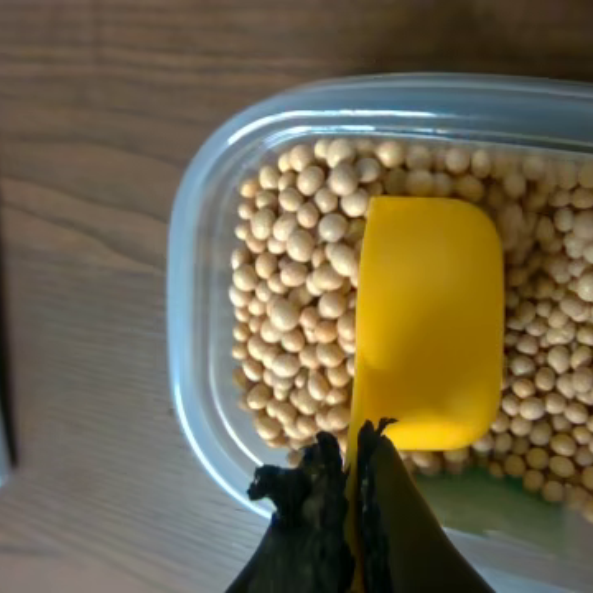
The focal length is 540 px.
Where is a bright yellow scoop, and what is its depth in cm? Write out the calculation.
Position in the image: (427, 384)
Endpoints: (423, 448), (436, 198)
Span in pixels = √((436 − 423)² + (448 − 198)²) = 250 px
Actual span ≈ 5.5 cm
Distance = focal length × actual span / span in pixels = 540 × 5.5 / 250 = 11.9 cm
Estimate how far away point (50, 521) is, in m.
0.297
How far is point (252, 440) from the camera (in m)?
0.157
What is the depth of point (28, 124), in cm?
23.0
